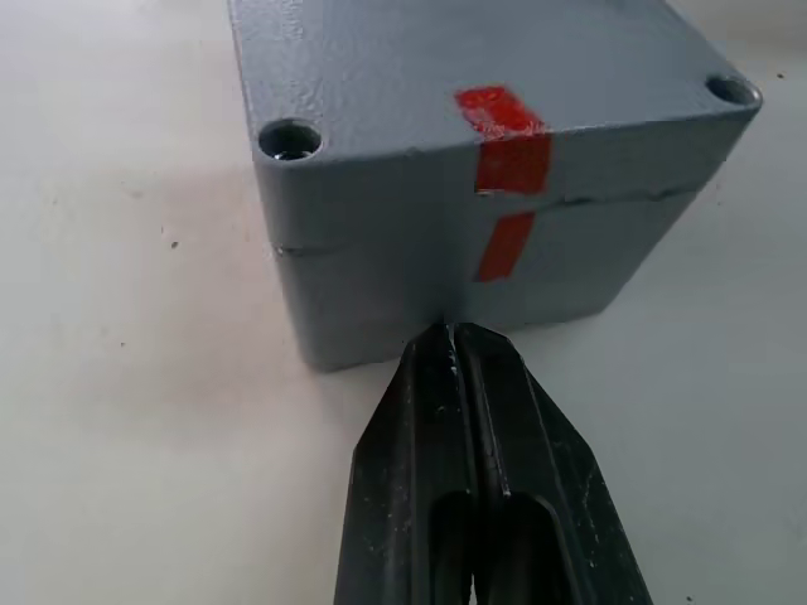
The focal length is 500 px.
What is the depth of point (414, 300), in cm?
8.6
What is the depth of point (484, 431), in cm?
6.6
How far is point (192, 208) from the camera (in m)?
0.13
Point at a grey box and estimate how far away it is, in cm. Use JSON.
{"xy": [394, 240], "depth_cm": 7.3}
